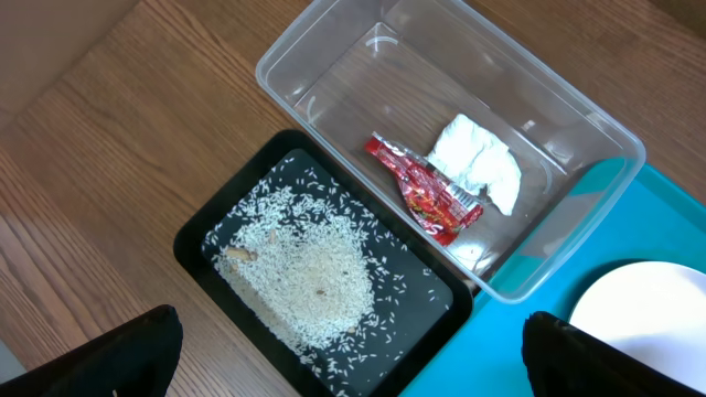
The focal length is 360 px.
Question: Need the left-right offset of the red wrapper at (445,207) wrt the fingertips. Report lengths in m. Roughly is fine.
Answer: Right 0.09 m

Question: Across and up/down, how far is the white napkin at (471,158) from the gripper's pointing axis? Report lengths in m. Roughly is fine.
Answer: Right 0.12 m, down 0.05 m

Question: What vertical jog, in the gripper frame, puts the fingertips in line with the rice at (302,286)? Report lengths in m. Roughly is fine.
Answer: Down 0.19 m

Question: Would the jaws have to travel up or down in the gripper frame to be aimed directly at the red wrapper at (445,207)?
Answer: Down

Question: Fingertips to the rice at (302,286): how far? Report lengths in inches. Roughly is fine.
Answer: 12 in

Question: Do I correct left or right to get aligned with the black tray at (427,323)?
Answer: Right

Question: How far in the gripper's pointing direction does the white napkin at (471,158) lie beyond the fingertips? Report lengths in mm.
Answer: 282 mm

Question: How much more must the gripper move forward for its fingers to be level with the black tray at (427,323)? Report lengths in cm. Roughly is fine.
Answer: 22 cm

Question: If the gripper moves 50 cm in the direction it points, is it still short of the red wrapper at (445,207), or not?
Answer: No

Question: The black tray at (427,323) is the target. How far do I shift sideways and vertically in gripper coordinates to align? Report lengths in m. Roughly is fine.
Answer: Right 0.08 m, down 0.22 m

